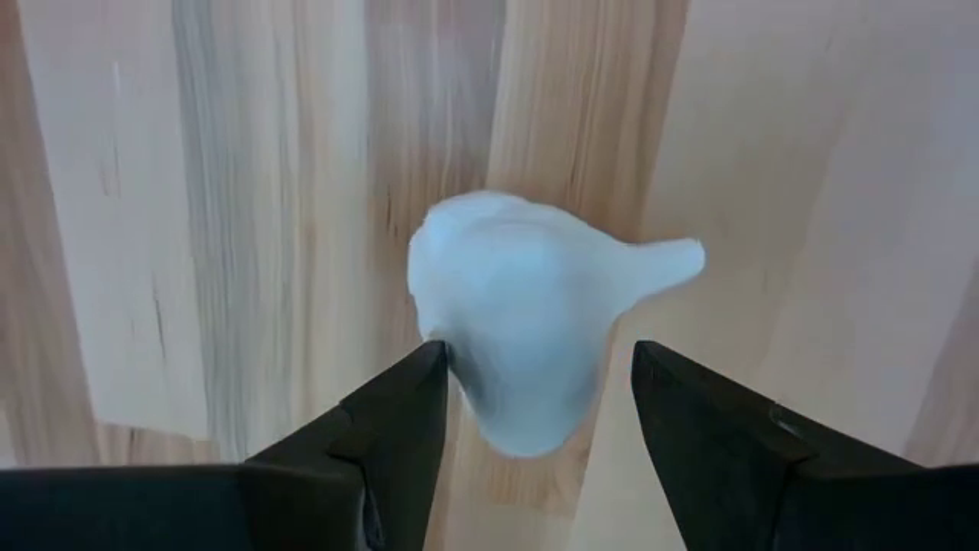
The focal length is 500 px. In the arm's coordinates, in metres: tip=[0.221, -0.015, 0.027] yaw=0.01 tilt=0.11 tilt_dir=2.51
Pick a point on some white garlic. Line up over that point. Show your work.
White garlic: pixel (526, 337)
Spot straight below the gripper: (540, 365)
Gap right in the picture ≈ -0.003 m
Gap up in the picture ≈ 0.006 m
Picture right, in the arm's axes = (cos(yaw), sin(yaw)) = (cos(0.01), sin(0.01)) = (1.000, 0.010)
Picture up, in the arm's axes = (-sin(yaw), cos(yaw)) = (-0.010, 1.000)
Move = gap right × picture right + gap up × picture up = -0.003 × (1.000, 0.010) + 0.006 × (-0.010, 1.000) = (-0.003, 0.006) m
Target = tip + move = (0.221, -0.015) + (-0.003, 0.006) = (0.218, -0.009) m
Distance to move = √((-0.003)² + 0.006²) = 0.007 m
Lined up before the move (within 0.02 m)? 0.007 < 0.02, so yes
